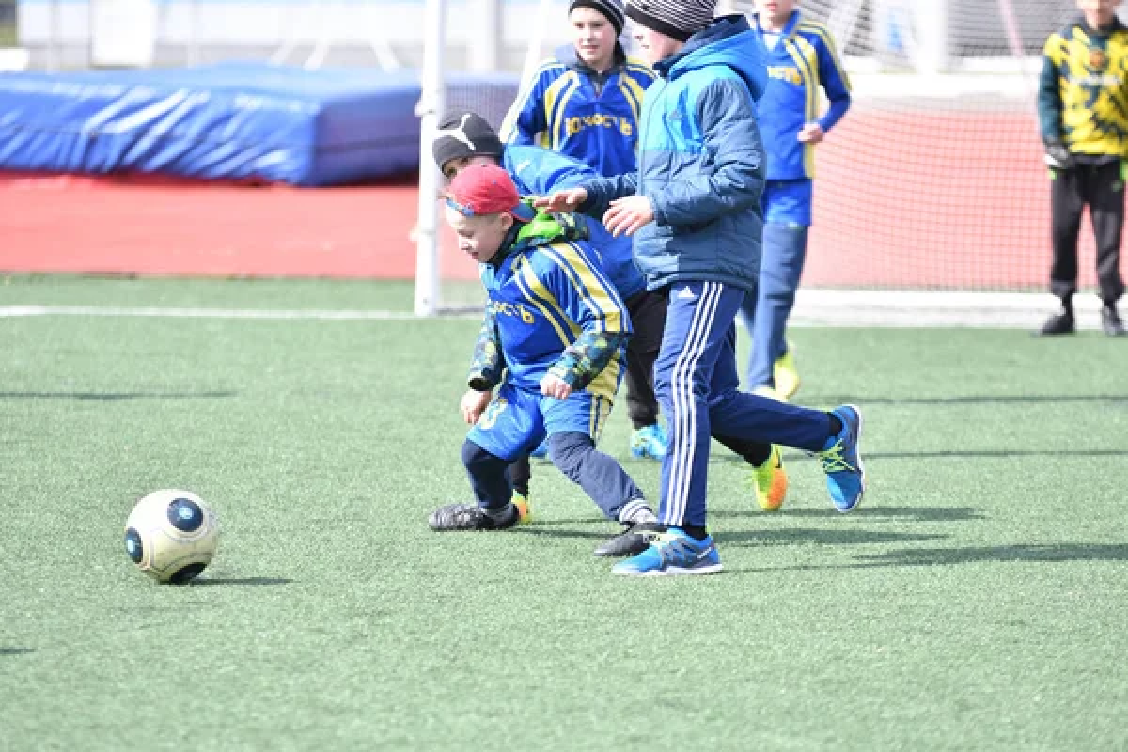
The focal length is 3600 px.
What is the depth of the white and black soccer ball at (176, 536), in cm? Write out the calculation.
Opposite edges: (171, 488), (171, 583)
Physical size ≈ 27.7 cm
Size in pixels = 583 − 488 = 95 px
Distance from the camera = focal length × physical size ÷ size in pixels = 3600 × 27.7 ÷ 95 = 1049.7 cm
